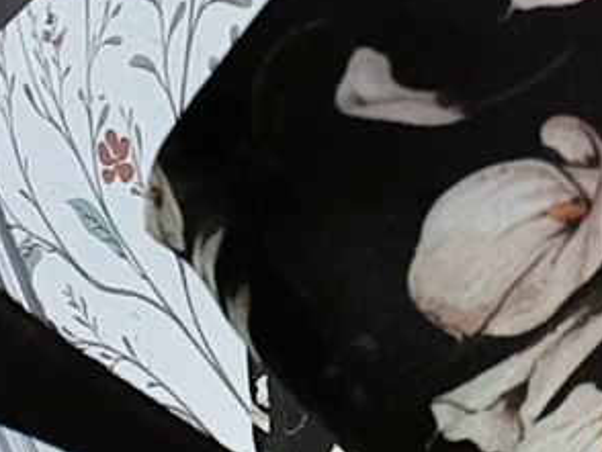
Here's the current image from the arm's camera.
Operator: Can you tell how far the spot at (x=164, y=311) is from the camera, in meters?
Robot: approximately 0.183 m
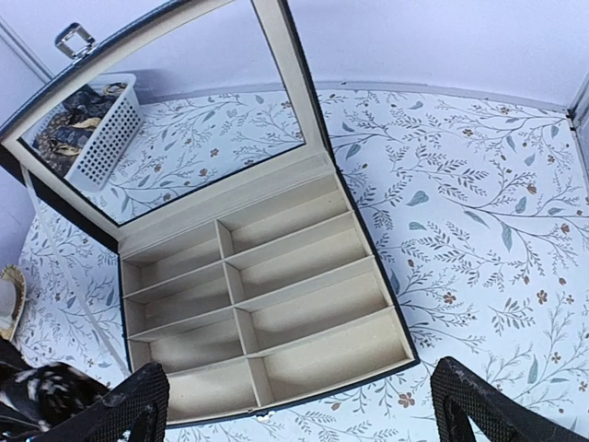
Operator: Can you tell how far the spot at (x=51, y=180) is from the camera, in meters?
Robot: approximately 0.293 m
